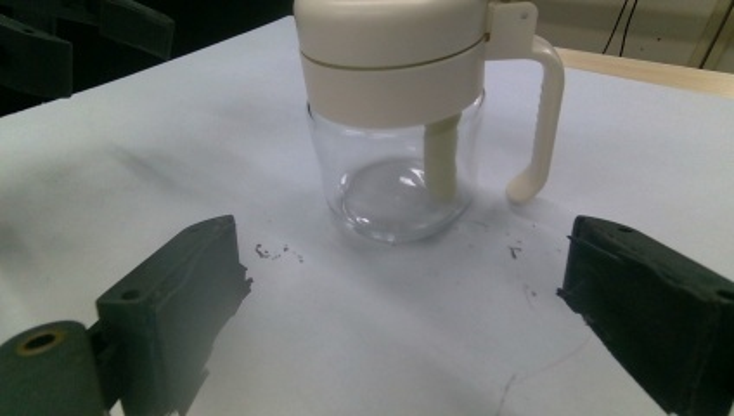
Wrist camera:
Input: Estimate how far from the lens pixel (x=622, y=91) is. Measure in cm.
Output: 28.9 cm
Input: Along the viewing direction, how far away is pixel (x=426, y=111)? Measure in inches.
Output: 5.6 in
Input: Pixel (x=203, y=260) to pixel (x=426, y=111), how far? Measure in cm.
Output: 10.3 cm
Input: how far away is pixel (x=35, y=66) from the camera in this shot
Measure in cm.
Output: 13.5 cm
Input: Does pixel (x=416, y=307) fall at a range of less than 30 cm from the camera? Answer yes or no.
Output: Yes
